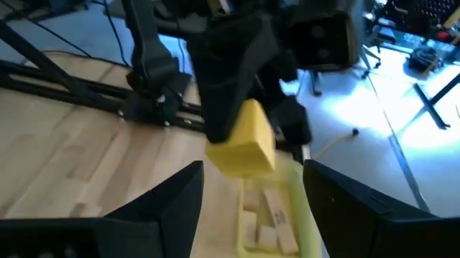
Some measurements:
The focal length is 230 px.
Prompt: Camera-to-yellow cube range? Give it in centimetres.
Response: 12.4 cm

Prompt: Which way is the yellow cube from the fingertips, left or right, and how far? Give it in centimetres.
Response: left by 0.6 cm

